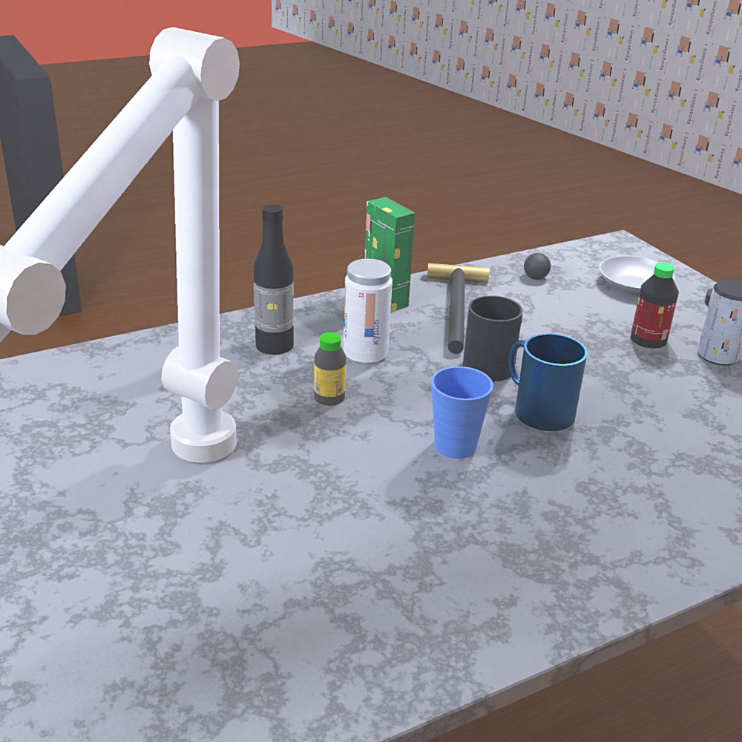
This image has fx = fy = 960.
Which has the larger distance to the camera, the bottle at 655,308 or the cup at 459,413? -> The bottle.
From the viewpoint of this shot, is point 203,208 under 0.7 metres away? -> No.
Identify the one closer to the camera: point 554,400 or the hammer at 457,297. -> Point 554,400.
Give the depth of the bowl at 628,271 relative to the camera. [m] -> 1.78 metres.
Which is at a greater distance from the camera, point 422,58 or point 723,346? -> Point 422,58.
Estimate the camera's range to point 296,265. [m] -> 3.28 metres.
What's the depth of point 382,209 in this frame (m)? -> 1.56 metres.
